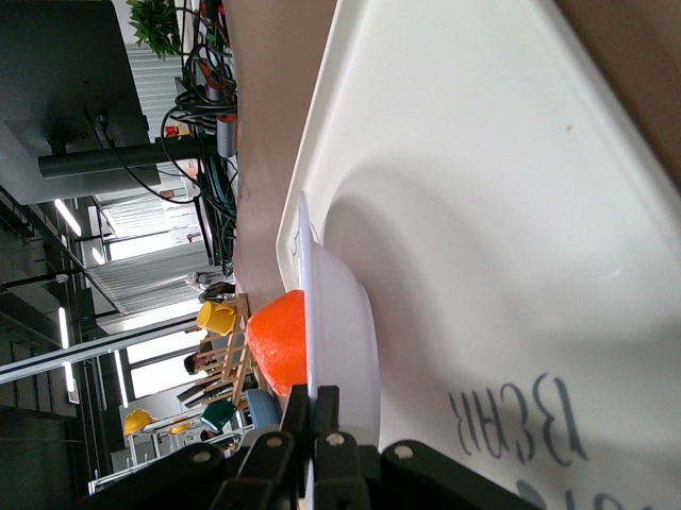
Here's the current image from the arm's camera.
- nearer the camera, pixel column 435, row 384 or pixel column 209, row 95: Pixel column 435, row 384.
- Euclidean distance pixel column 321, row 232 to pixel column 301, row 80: 11.4 cm.
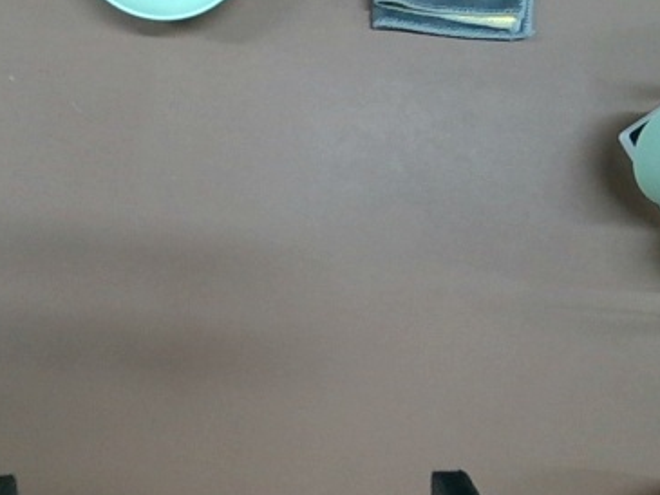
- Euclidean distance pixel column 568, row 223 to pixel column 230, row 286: 27.4 cm.
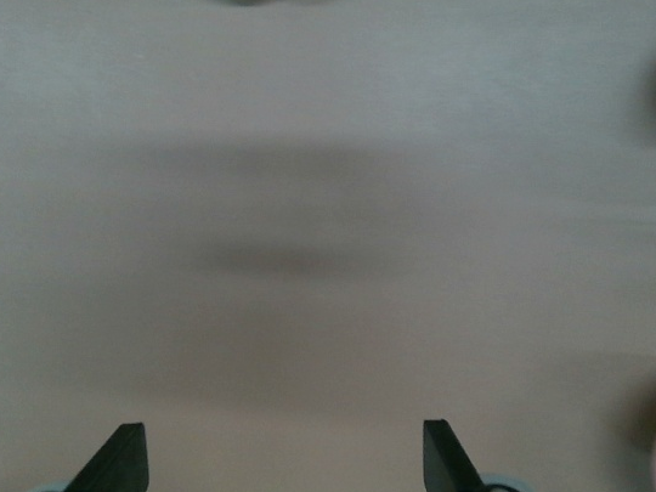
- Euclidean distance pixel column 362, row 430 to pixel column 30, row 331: 41.7 cm.
